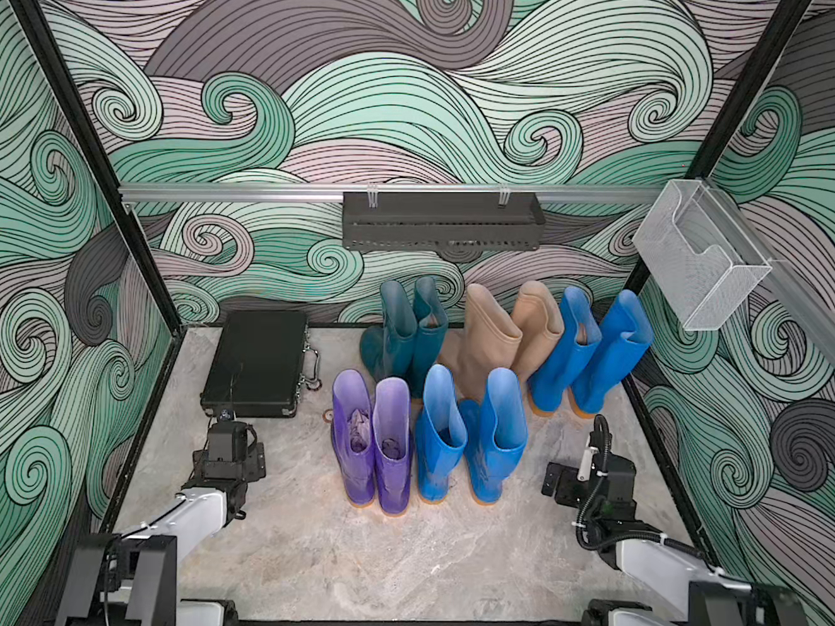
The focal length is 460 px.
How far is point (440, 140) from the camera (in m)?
0.905
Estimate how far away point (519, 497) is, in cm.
92.5
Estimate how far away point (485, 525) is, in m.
0.892
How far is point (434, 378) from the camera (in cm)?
81.5
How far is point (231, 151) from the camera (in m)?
0.931
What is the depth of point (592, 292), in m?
1.208
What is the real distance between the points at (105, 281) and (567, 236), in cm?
103.8
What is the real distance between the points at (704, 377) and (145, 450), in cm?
119.0
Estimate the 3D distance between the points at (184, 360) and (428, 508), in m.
0.707
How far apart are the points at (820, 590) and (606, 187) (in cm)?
79.6
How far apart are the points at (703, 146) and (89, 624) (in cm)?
122.7
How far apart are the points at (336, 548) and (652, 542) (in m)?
0.520
